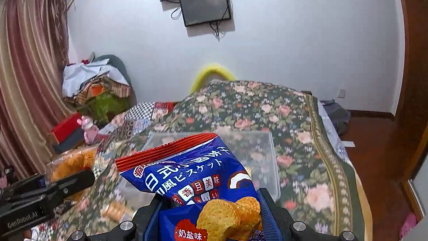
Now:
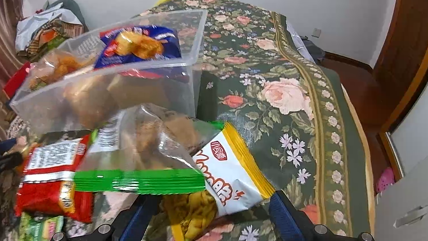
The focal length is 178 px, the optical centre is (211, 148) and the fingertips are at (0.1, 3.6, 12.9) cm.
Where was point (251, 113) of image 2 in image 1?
[300, 212]
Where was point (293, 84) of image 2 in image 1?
[324, 189]
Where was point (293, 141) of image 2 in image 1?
[321, 226]
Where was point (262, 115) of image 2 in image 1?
[305, 213]
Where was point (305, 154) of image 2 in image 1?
[328, 233]
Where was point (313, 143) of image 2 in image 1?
[333, 225]
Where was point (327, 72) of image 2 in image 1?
[346, 171]
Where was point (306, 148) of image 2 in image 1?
[328, 229]
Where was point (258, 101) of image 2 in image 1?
[304, 205]
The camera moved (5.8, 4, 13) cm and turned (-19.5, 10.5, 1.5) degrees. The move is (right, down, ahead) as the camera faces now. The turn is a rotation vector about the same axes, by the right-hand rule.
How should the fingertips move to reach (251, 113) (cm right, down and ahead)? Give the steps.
Match in image 1: (300, 212)
Lens distortion: too large to triangulate
Estimated depth ≈ 15.5 cm
Right of the camera ≈ 3.5 cm
Down from the camera ≈ -3.2 cm
From the fingertips = (right, down, depth) - fingertips = (3.5, -3.2, 15.5) - (0.1, 3.6, 12.9) = (3.4, -6.8, 2.6) cm
Is that point where the fingertips would close? no
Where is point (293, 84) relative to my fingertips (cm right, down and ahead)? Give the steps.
Match in image 1: (324, 189)
Lens distortion: too large to triangulate
Estimated depth ≈ 17.0 cm
Right of the camera ≈ 8.9 cm
Down from the camera ≈ -7.0 cm
From the fingertips = (right, down, depth) - fingertips = (8.9, -7.0, 17.0) - (0.1, 3.6, 12.9) = (8.8, -10.6, 4.1) cm
Is that point where the fingertips would close? no
